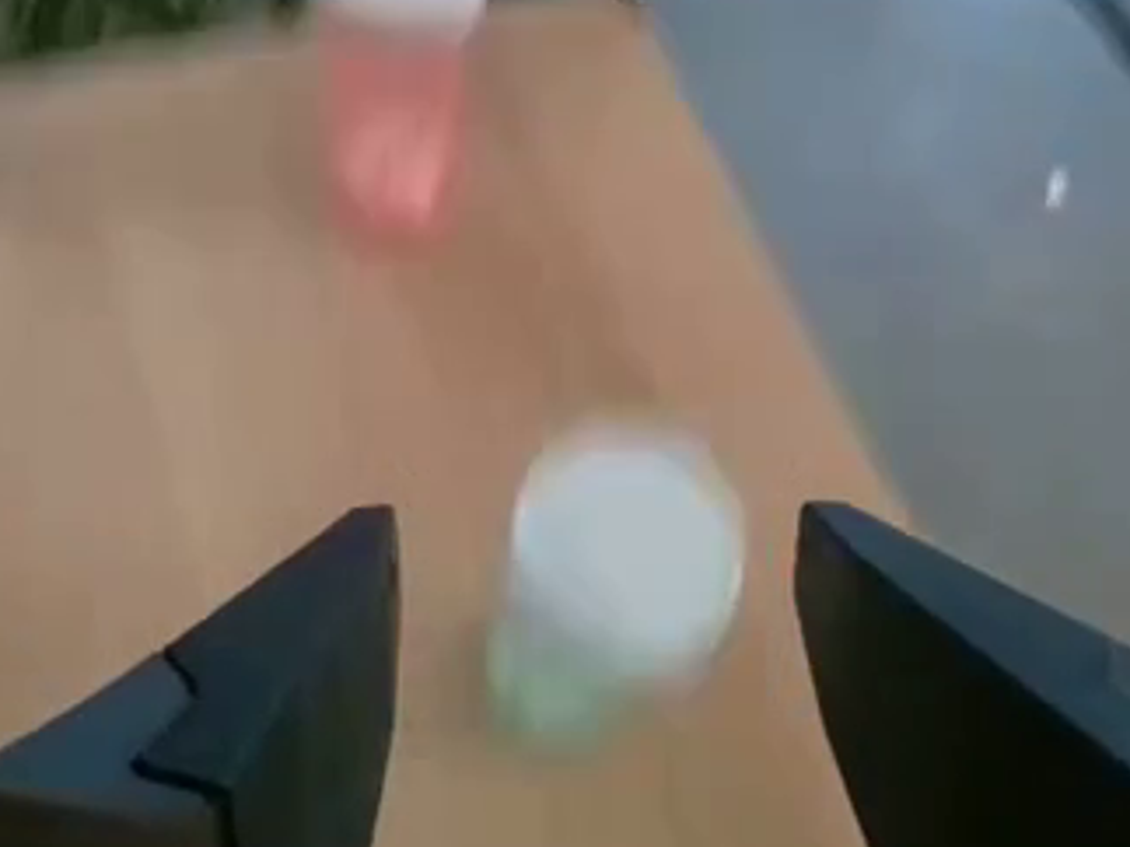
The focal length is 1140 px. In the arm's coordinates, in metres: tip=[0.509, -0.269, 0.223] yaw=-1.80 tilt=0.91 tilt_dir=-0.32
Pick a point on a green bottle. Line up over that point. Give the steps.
Green bottle: pixel (599, 582)
Going straight down, the gripper lands at: (593, 592)
Gap right in the picture: about 0.001 m
Gap up in the picture: about 0.001 m
Picture right, in the arm's axes = (cos(yaw), sin(yaw)) = (cos(-1.80), sin(-1.80)) = (-0.227, -0.974)
Picture up, in the arm's axes = (-sin(yaw), cos(yaw)) = (0.974, -0.227)
Move = gap right * picture right + gap up * picture up = 0.001 * (-0.227, -0.974) + 0.001 * (0.974, -0.227) = (0.001, -0.001) m
Goal = tip + move = (0.509, -0.269) + (0.001, -0.001) = (0.510, -0.270) m
Distance to move = sqrt(0.001^2 + (-0.001)^2) = 0.001 m
Lined up before moving (within 0.02 m)? 0.001 < 0.02, so yes
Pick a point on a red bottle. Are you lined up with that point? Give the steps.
Red bottle: pixel (397, 57)
Going straight down, the gripper lands at: (593, 592)
Gap right in the picture: about -0.024 m
Gap up in the picture: about 0.091 m
Picture right, in the arm's axes = (cos(yaw), sin(yaw)) = (cos(-1.80), sin(-1.80)) = (-0.227, -0.974)
Picture up, in the arm's axes = (-sin(yaw), cos(yaw)) = (0.974, -0.227)
Move = gap right * picture right + gap up * picture up = -0.024 * (-0.227, -0.974) + 0.091 * (0.974, -0.227) = (0.094, 0.003) m
Goal = tip + move = (0.509, -0.269) + (0.094, 0.003) = (0.603, -0.266) m
Distance to move = sqrt(0.094^2 + 0.003^2) = 0.094 m
Lined up (within 0.02 m)? 0.094 >= 0.02, so no
